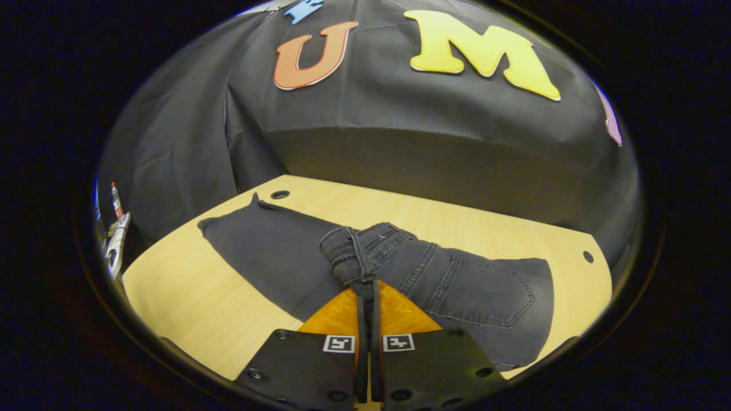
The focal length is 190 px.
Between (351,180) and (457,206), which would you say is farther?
(351,180)

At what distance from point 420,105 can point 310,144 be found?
34.0 centimetres

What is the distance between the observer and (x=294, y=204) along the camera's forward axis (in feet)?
1.465

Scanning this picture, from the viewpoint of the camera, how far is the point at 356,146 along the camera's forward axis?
459mm

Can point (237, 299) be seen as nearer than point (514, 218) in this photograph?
Yes

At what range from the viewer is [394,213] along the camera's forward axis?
0.417 m

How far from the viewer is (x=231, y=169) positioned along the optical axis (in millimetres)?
657

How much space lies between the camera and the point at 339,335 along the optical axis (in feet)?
0.232

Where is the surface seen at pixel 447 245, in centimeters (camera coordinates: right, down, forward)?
(15.5, 7.6, 32.0)

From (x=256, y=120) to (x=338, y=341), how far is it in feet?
2.486

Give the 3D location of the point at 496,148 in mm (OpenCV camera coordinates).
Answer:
(304, -163, 327)

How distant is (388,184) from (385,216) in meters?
0.136

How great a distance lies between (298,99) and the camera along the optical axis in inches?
17.33

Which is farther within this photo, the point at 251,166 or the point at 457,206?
the point at 251,166

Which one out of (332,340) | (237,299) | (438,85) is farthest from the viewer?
(438,85)

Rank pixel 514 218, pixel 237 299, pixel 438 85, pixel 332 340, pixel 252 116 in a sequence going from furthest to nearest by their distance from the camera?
pixel 252 116 > pixel 514 218 > pixel 438 85 > pixel 237 299 > pixel 332 340

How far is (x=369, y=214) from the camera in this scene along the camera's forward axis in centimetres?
40.9

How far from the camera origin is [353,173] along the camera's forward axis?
0.520 m

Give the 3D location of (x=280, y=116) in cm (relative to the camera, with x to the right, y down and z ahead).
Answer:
(-28.6, -35.6, 48.9)

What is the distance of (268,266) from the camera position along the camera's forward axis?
0.227 m

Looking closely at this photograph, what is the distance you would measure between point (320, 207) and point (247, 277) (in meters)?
0.258

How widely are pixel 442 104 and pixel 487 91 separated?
125 millimetres

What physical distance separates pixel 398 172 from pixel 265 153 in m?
0.525
